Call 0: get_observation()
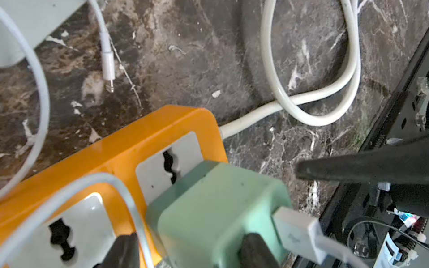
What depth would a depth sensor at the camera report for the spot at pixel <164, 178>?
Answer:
5.2in.
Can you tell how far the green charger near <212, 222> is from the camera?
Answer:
Roughly 4.2in from the viewpoint.
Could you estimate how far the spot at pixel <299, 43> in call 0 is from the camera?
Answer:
The camera is 9.6in from the spot at pixel <299, 43> in call 0.
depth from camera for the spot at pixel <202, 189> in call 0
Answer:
4.9in, roughly.
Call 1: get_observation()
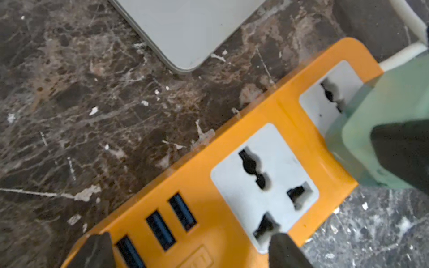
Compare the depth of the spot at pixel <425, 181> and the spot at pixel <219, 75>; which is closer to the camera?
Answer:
The spot at pixel <425, 181>, it seems.
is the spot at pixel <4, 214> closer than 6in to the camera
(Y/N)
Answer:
Y
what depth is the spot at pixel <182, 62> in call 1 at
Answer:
The camera is 5.5in from the spot at pixel <182, 62> in call 1.
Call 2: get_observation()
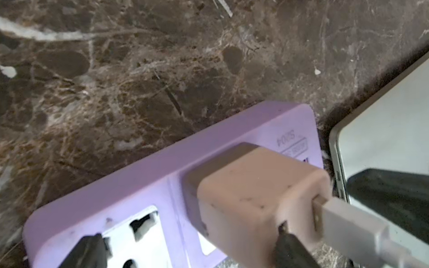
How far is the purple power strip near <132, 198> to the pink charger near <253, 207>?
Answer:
Straight line: 1.9in.
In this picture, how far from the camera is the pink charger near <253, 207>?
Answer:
Estimated at 4.2in.
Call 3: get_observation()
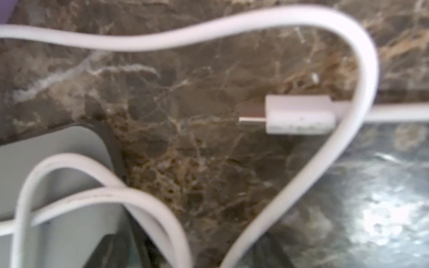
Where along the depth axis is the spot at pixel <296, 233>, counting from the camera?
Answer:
Approximately 4.1in.
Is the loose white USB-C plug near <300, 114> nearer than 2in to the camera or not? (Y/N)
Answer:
N
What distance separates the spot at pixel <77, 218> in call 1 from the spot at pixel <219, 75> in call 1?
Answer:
3.6in
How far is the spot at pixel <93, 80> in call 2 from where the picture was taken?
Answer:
About 5.3in.
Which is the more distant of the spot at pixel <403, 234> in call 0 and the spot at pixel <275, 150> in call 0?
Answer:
That would be the spot at pixel <403, 234> in call 0.
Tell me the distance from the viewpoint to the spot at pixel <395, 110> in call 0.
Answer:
I'd say 13.8in.
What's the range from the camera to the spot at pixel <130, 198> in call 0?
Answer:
Looks like 4.8in.
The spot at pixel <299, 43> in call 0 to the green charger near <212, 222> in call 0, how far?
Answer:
I'd say 7.1in.
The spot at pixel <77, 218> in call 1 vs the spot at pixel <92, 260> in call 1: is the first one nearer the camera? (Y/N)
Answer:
N
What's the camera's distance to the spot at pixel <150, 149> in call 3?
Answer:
4.1in from the camera.
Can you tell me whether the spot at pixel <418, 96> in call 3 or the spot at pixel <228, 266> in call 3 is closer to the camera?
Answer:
Looks like the spot at pixel <418, 96> in call 3.
